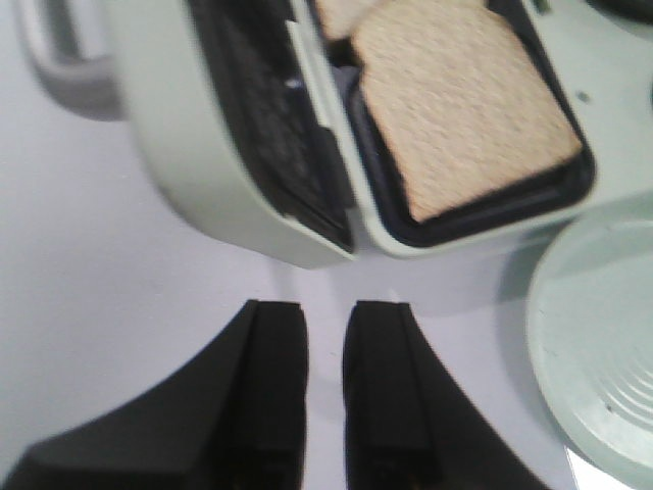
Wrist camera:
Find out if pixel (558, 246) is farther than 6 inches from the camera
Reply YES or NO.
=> YES
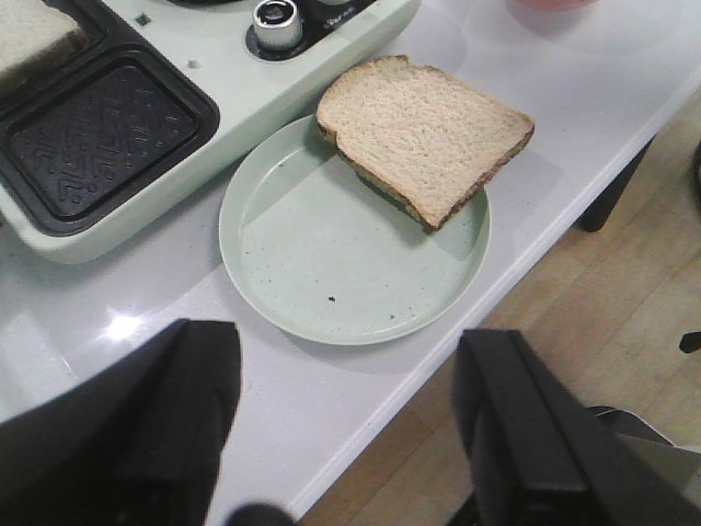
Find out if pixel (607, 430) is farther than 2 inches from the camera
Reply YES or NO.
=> YES
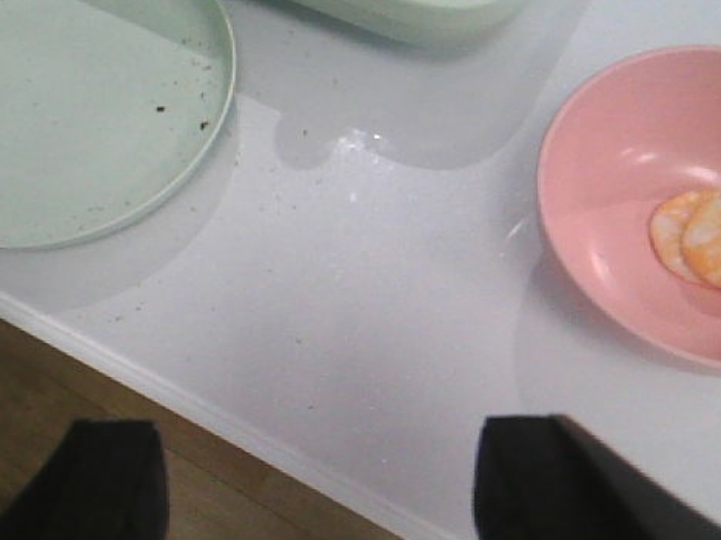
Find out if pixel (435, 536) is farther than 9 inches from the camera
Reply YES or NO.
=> YES
